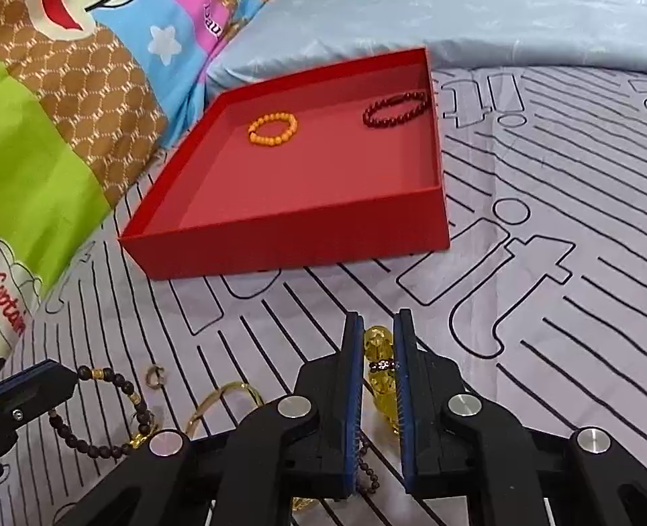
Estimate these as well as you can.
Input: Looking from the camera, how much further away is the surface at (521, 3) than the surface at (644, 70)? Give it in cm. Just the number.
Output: 13.1
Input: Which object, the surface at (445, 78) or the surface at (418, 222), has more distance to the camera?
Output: surface at (445, 78)
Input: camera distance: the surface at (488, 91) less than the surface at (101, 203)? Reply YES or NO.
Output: YES
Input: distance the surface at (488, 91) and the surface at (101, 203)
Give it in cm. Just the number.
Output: 44.9
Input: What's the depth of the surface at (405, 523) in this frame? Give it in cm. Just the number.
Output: 16.0
